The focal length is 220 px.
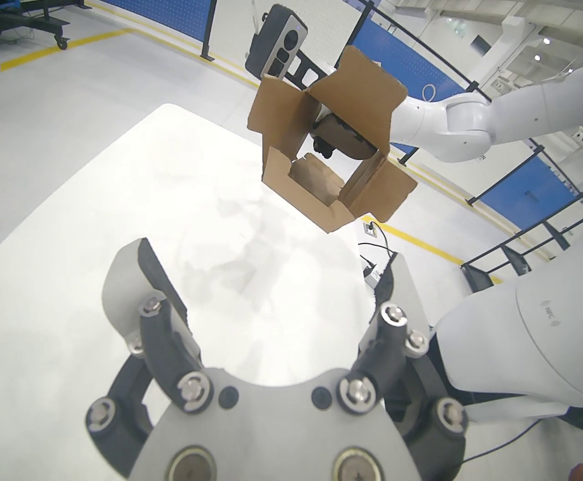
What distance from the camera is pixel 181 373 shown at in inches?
2.49

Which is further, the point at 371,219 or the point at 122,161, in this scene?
the point at 371,219

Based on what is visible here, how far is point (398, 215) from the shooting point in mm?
2149

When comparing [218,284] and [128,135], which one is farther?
[128,135]

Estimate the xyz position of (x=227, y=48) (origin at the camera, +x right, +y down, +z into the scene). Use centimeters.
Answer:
(-59.1, -228.1, 242.4)

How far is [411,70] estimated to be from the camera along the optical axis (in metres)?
2.335

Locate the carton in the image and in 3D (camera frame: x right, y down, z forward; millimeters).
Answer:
[364, 97], at (49, -84, 120)

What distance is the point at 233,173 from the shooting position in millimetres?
517

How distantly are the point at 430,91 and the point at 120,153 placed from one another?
335.3cm

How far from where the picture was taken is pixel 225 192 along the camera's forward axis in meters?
0.468

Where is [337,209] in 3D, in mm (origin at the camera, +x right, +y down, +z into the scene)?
(46, -27, 171)

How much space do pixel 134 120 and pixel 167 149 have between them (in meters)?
1.308

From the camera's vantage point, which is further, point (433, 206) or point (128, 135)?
point (433, 206)

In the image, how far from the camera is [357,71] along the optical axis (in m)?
0.108

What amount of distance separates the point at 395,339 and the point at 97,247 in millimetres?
368

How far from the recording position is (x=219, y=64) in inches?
99.18

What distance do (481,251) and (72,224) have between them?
3582mm

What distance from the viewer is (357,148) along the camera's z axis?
0.201 m
